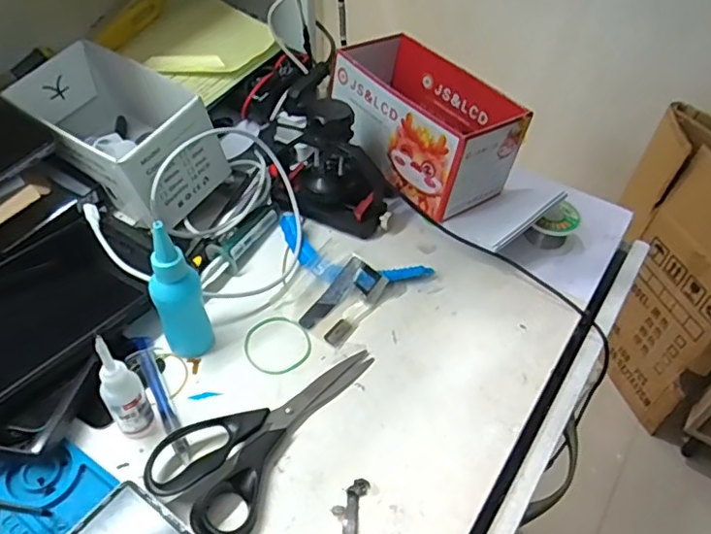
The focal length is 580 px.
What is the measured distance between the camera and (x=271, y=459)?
0.392 meters

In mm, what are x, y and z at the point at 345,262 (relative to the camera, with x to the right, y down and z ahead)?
(-8, -4, 501)

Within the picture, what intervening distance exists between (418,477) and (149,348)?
0.223 meters

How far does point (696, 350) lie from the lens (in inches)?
42.11

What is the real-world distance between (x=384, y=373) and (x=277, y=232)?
177 mm

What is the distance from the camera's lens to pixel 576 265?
534 mm

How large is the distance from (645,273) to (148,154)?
1.038 meters

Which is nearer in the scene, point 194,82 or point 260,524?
point 260,524

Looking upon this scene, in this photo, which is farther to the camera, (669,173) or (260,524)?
(669,173)

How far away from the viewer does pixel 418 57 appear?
1.989 ft

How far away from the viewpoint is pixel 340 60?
56.1 cm

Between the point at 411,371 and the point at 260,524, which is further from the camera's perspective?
the point at 411,371

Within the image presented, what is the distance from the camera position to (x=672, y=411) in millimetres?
1159

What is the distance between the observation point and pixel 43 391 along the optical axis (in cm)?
39.2

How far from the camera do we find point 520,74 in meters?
1.401

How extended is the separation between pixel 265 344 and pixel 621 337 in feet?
3.414

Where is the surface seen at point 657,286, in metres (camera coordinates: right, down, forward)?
(0.596, 0.039, 1.147)

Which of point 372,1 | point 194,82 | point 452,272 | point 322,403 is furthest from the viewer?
point 372,1

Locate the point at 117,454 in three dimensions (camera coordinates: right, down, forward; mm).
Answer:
(-162, 128, 395)

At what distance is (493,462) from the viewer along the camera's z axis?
399 mm

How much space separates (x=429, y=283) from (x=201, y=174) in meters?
0.232

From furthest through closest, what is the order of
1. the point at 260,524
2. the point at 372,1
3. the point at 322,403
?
the point at 372,1
the point at 322,403
the point at 260,524

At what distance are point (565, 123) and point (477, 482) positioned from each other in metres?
1.245
